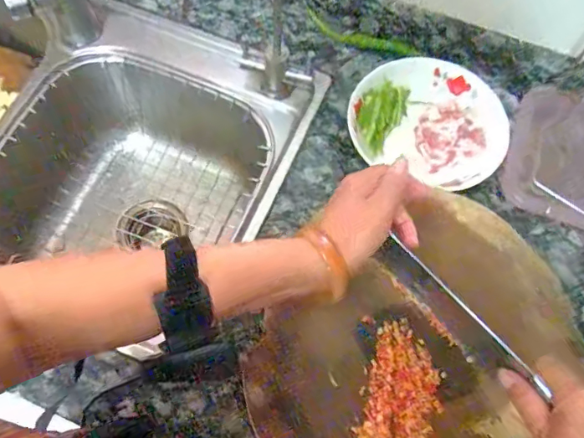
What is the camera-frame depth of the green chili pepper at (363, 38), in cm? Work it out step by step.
Edges: (307, 14), (419, 55)
Real size across the line of sight ≈ 16.1 cm
Apparent size = √((419 - 307)² + (55 - 14)²) = 119 px
Focal length ≈ 490 px
Depth = focal length · real size / apparent size = 490 · 16.1 / 119 = 66.3 cm
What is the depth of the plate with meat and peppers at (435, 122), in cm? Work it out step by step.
Edges: (346, 124), (510, 124)
Real size across the line of sight ≈ 20.2 cm
Apparent size = 510 - 346 = 164 px
Depth = focal length · real size / apparent size = 490 · 20.2 / 164 = 60.4 cm
